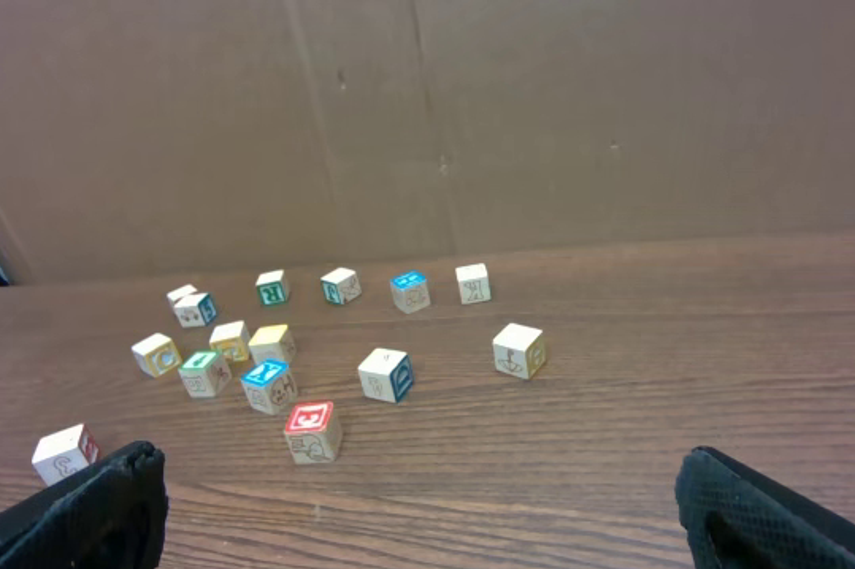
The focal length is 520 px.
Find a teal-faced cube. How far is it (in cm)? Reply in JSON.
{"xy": [270, 387], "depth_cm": 41.2}
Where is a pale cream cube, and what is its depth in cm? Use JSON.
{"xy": [157, 355], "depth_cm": 50.5}
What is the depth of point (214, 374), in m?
0.461
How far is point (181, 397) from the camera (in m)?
0.467
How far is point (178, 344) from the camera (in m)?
0.564
